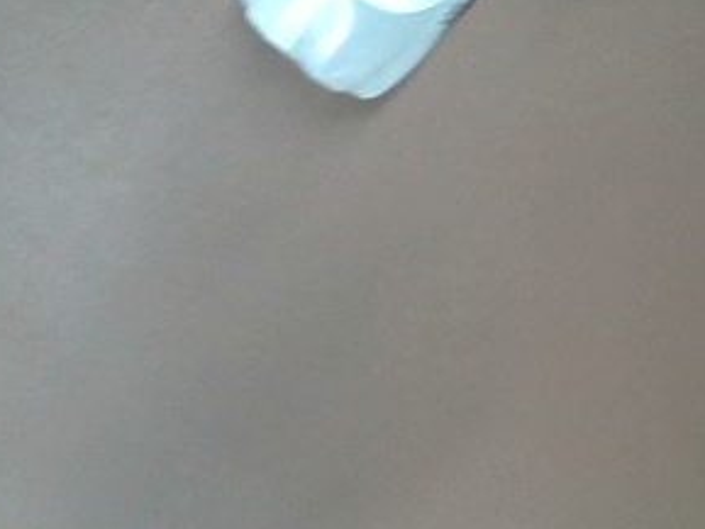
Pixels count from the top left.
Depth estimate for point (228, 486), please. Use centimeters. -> 50 cm
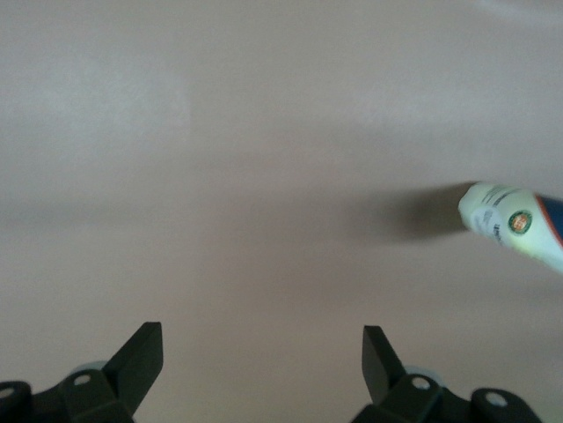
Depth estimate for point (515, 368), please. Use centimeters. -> 60 cm
